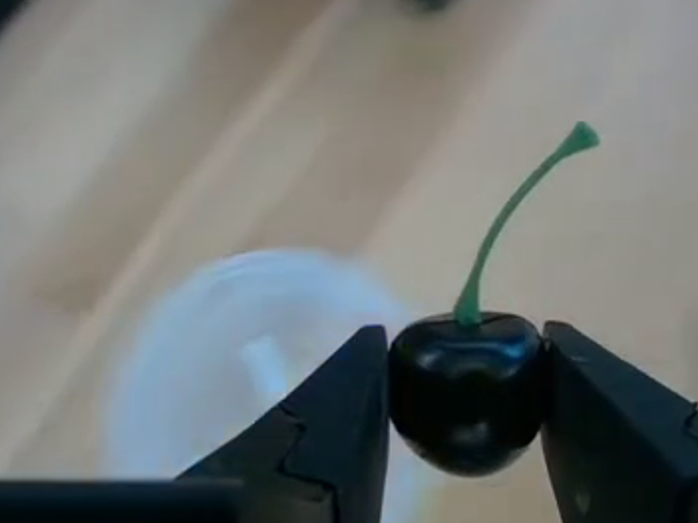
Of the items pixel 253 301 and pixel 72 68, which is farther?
pixel 72 68

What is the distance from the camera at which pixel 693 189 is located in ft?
0.959

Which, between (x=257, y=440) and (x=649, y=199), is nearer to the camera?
(x=257, y=440)

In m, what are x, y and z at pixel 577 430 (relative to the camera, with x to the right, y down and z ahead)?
(0.027, 0.020, 0.076)

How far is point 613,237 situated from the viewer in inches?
11.49

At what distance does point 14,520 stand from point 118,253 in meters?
0.300

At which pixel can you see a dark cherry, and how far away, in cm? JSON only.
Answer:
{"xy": [466, 380], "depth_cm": 9.1}

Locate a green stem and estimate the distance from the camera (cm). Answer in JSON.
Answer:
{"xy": [504, 223], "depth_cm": 29.9}

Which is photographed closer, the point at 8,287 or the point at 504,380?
the point at 504,380

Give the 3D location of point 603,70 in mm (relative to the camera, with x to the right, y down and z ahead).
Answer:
(128, -96, 313)

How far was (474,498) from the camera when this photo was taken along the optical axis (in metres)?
0.272

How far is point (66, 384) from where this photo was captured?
1.011ft

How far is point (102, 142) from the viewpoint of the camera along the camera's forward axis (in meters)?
0.338

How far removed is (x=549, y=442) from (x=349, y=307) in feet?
0.454

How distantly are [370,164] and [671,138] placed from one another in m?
0.146

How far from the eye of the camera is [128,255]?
321mm

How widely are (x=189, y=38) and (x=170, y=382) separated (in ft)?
0.678

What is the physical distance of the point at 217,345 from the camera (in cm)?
22.5

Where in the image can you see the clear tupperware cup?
(243, 362)

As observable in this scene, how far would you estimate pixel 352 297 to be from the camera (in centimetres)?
22.2
